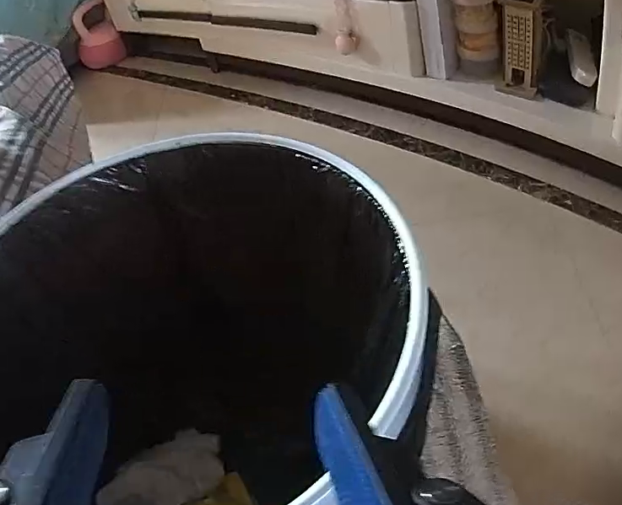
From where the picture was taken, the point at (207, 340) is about 29.0 centimeters away.
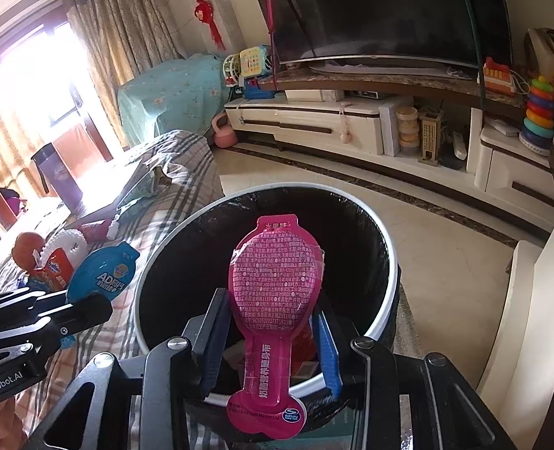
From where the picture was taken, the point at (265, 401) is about 8.6 centimeters away.
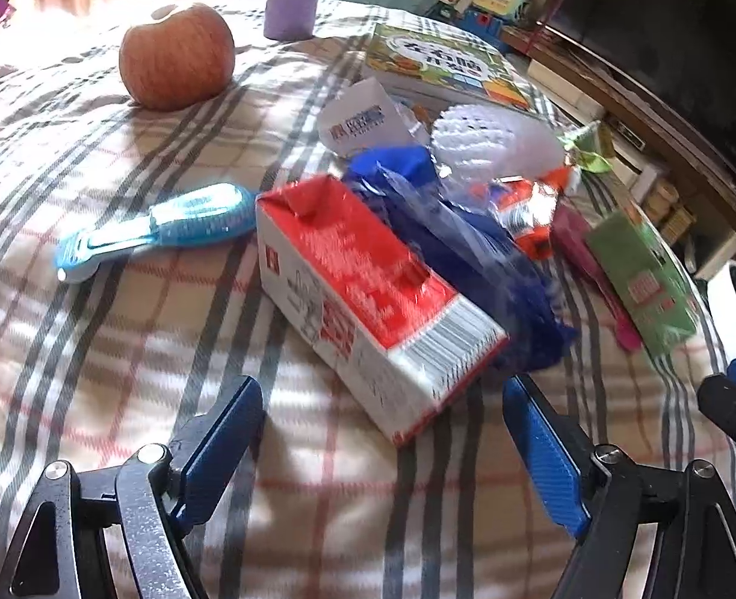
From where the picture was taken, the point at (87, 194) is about 15.6 centimeters away.
